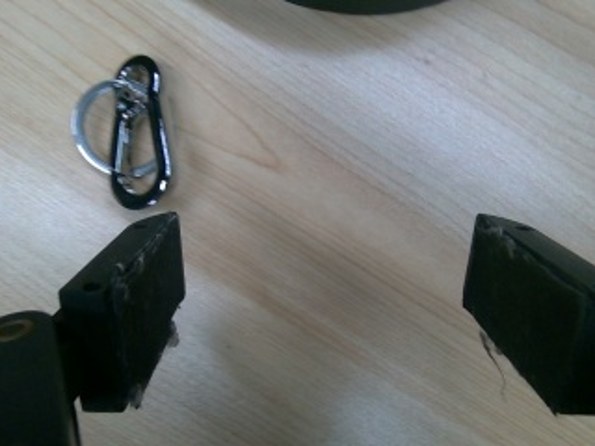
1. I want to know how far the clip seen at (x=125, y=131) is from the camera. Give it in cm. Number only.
12.5
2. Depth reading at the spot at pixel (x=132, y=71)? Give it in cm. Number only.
12.5
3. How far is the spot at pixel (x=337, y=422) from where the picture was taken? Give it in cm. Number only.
13.6
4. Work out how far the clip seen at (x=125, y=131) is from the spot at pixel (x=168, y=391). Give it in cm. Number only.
8.6
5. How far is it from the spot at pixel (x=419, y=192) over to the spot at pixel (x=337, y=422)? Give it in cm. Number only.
8.2
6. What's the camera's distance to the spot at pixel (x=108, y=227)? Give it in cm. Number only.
13.1
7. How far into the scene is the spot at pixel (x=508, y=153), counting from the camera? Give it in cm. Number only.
13.6
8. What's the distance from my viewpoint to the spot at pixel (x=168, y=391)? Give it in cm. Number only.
13.3
